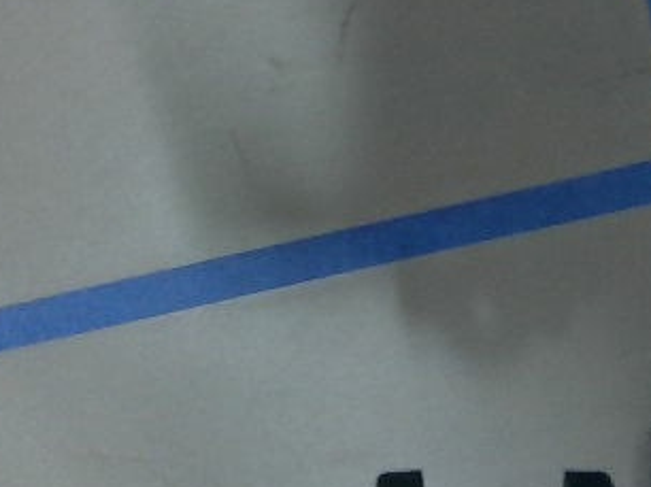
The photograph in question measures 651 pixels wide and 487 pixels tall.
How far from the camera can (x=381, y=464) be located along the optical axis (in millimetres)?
233

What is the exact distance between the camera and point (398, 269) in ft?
0.728

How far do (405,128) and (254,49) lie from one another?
0.037 meters

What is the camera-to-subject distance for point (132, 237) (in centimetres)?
22.3

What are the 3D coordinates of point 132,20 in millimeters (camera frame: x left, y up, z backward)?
(41, 48, -212)

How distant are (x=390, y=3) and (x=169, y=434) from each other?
0.360 ft

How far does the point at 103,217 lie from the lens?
8.74 inches

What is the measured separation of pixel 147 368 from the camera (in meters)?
0.230

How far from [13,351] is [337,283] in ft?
0.242

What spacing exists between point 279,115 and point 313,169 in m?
0.014

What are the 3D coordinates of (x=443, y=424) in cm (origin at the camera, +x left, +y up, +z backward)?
(-2.7, -4.2, -23.0)

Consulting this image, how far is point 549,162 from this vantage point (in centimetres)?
21.5

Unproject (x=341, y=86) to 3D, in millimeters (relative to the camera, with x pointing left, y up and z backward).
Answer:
(-3, 34, -213)

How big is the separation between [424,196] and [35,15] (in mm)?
91

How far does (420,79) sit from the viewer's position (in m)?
0.212

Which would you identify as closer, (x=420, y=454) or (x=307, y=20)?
(x=307, y=20)

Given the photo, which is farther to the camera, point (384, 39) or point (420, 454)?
point (420, 454)

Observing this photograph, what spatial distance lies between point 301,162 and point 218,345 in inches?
1.81

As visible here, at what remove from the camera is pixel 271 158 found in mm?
217

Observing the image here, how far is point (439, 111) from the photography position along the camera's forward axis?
21.3cm
